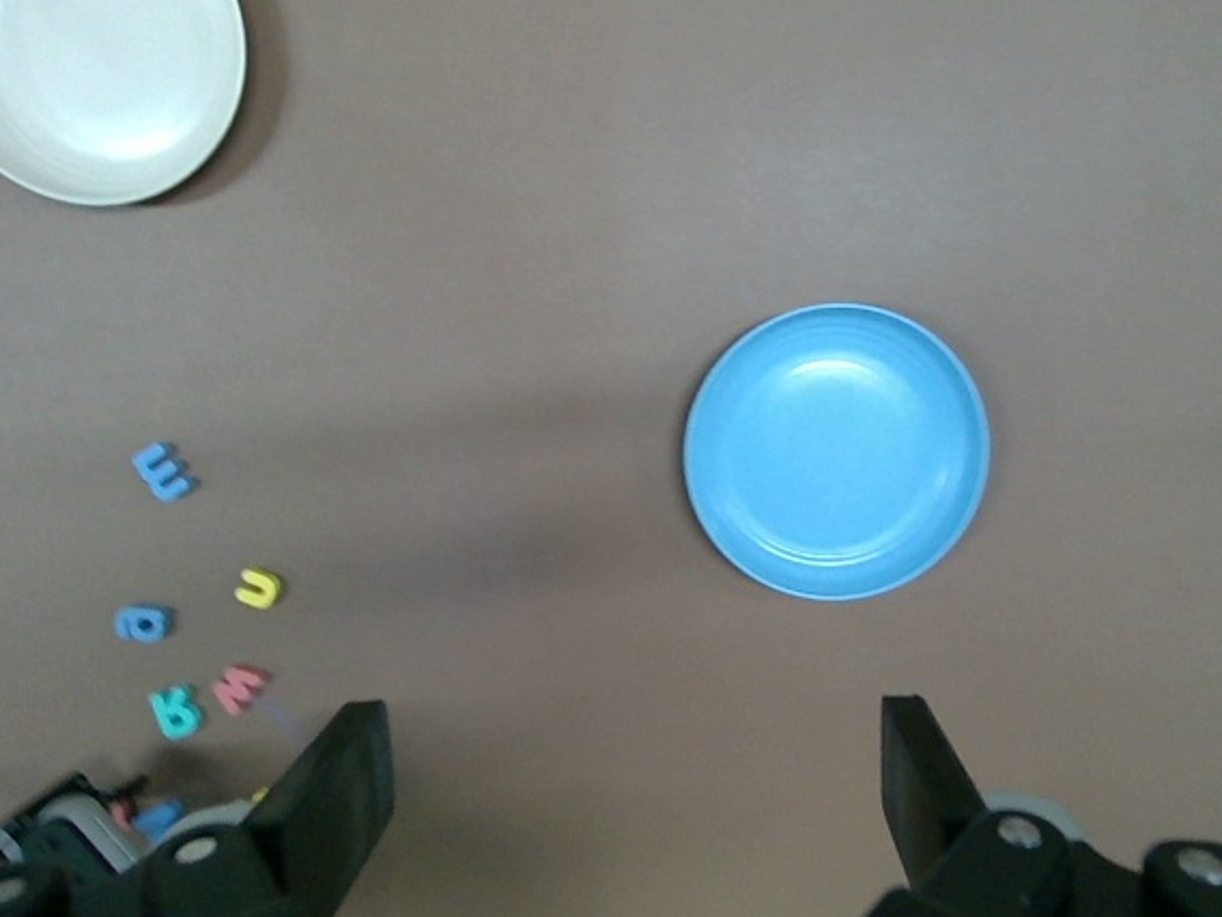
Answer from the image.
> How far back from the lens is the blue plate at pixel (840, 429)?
55.9 cm
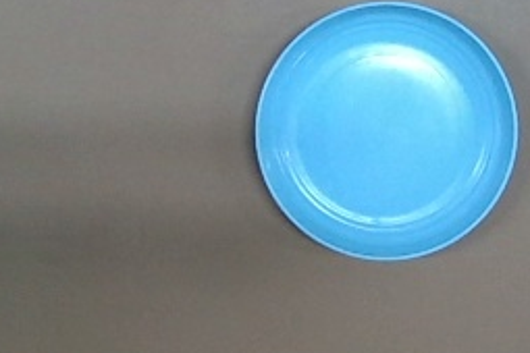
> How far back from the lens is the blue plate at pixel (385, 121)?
62.4 cm
